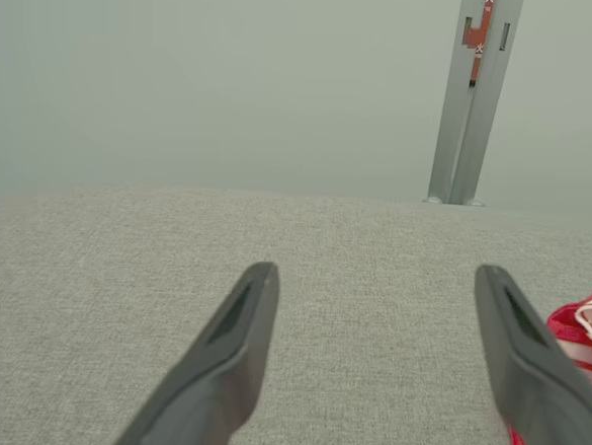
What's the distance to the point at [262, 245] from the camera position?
Along the camera's viewing axis, the point at [262, 245] is 37 cm out.
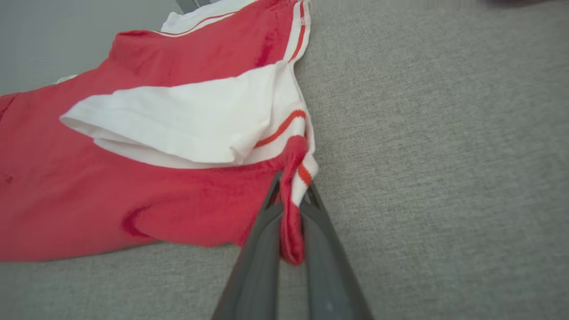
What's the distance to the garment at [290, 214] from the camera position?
Along the camera's viewing axis, the garment at [290, 214] is 8 cm out.
